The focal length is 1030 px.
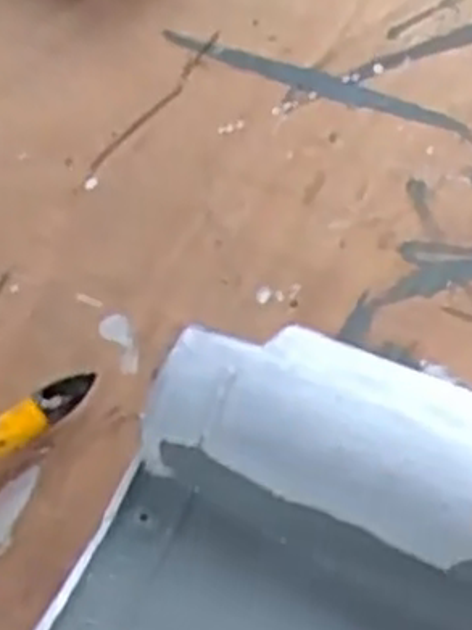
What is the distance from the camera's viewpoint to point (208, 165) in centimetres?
69.3

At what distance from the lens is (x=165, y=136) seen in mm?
704

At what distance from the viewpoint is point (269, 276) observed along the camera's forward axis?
634 millimetres

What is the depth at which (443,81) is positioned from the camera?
0.703 metres

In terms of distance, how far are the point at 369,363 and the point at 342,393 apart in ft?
0.128

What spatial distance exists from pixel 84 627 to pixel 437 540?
0.181 meters

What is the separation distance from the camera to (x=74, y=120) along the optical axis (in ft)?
2.382

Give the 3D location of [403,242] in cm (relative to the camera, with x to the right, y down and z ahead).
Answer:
(10.4, -4.5, 63.7)

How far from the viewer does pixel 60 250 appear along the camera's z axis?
66.9 centimetres

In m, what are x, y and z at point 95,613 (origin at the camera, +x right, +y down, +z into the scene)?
(-0.070, 0.150, 0.519)

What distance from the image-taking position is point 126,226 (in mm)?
675

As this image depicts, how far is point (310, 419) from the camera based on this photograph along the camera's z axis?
1.686 feet

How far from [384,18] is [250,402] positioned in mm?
353

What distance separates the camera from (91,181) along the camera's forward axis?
699 millimetres

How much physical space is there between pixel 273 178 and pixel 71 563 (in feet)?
0.914

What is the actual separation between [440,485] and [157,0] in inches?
17.46

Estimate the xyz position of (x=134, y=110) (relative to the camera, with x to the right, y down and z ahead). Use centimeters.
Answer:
(-6.7, -13.6, 71.4)
